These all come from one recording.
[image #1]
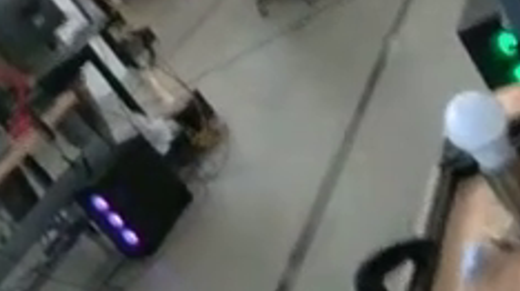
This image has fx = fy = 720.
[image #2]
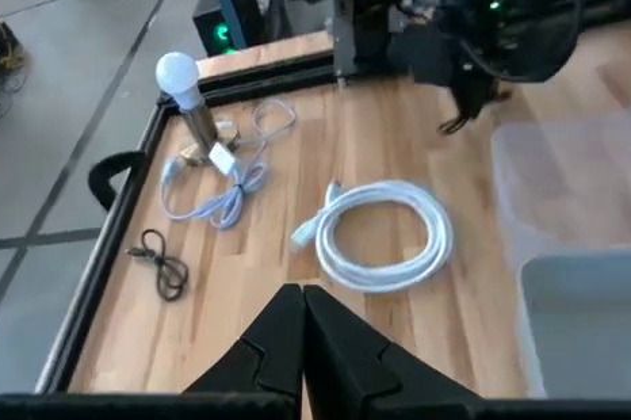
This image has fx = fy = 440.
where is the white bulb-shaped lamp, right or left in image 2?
Left
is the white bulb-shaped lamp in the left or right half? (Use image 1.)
Right
